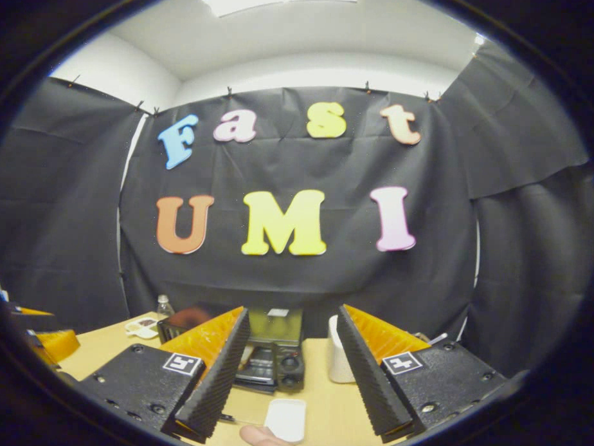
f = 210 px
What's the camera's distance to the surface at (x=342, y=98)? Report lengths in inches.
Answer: 38.5
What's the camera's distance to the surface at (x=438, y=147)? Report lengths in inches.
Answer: 33.8
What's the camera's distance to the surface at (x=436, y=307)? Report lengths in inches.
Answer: 29.4
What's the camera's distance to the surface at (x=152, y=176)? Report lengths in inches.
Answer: 37.2
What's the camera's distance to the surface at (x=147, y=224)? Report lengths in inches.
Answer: 35.6
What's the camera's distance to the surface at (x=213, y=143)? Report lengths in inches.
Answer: 38.3
